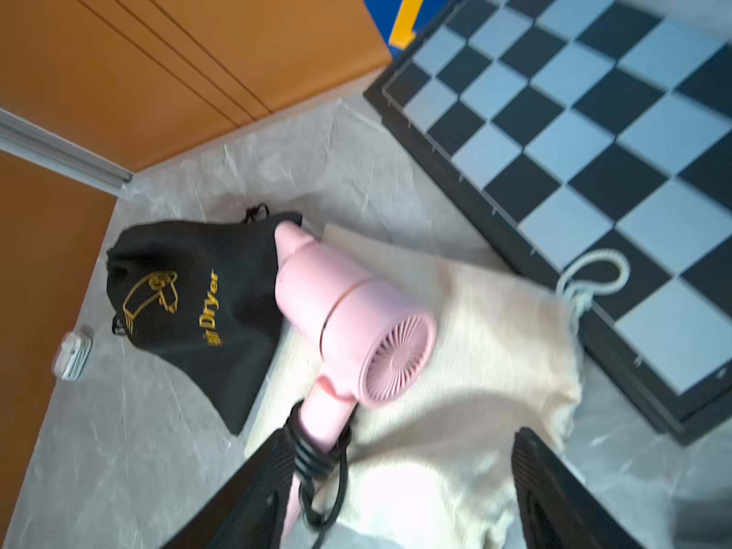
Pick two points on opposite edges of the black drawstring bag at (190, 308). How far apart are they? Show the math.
Actual span: about 17.6 cm
Endpoints: (107, 294), (281, 325)
Span in the image = sqrt((281 - 107)^2 + (325 - 294)^2) = 177 px
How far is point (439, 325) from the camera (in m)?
0.24
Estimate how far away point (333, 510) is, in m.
0.21
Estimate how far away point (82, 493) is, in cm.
38.1
